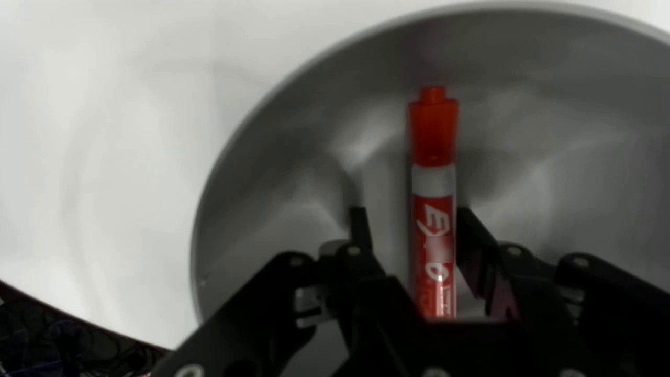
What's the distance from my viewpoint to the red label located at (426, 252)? 6.1 inches
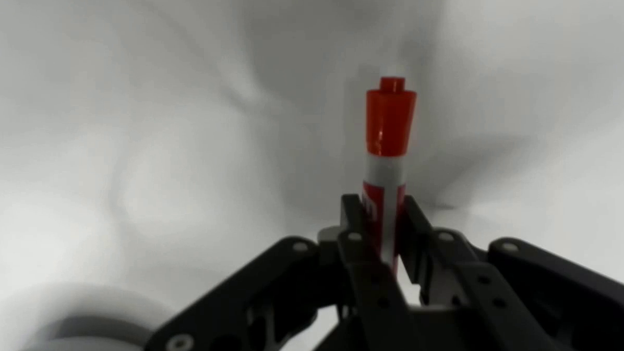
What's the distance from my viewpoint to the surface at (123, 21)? 6.5 inches
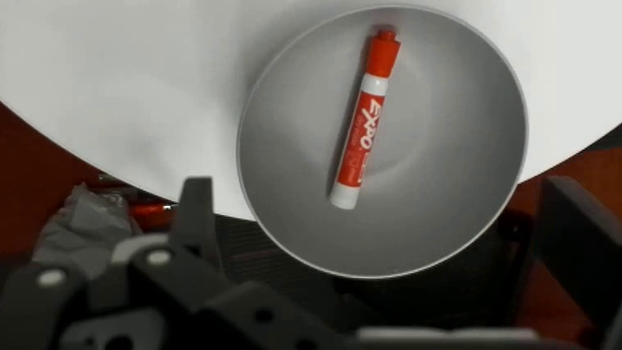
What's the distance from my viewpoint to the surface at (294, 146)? 16.0 inches
